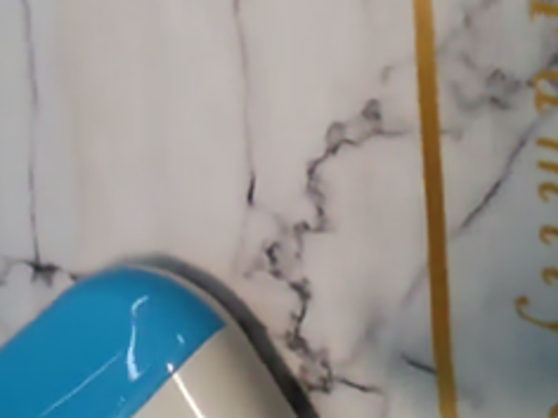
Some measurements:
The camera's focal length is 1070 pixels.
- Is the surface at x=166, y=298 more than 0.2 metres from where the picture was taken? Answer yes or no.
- yes
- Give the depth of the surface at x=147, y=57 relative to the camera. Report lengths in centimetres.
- around 34.3 centimetres
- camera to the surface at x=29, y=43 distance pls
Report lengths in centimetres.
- around 36.7 centimetres
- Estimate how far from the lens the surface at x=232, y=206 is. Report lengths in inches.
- around 13.3 inches
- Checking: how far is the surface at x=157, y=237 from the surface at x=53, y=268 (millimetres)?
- around 50 millimetres
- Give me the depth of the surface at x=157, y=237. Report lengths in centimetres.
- around 35.5 centimetres
